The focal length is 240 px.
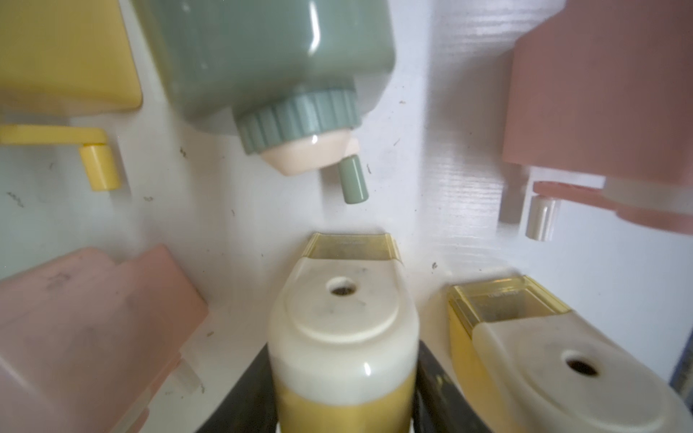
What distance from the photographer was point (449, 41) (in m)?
0.11

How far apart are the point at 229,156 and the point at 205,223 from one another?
0.129ft

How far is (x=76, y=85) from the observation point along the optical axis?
0.305 feet

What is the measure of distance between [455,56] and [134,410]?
20.0cm

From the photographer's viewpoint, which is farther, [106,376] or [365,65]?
[106,376]

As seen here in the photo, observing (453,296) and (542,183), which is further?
(453,296)

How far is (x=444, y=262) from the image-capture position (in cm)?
13.7

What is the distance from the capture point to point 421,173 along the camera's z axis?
124 mm

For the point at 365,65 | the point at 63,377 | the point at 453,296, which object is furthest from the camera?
the point at 453,296

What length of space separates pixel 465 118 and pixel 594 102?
0.164ft

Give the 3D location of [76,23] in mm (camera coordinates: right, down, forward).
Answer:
(-104, -70, 93)

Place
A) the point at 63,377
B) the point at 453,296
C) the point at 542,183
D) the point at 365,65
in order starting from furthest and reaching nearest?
the point at 453,296 → the point at 542,183 → the point at 63,377 → the point at 365,65

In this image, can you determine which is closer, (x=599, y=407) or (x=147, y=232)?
(x=599, y=407)

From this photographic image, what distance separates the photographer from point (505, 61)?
11.0cm

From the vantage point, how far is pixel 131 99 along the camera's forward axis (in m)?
0.12

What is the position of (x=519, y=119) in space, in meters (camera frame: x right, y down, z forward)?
(0.074, -0.038, 0.103)

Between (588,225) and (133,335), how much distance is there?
22.8 cm

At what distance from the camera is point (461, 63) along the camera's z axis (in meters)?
0.11

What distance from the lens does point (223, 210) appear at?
0.442 feet

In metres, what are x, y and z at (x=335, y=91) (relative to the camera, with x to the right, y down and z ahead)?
(-0.002, -0.027, 0.056)

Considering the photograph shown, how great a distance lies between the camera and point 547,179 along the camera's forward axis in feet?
0.40

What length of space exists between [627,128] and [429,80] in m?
0.07
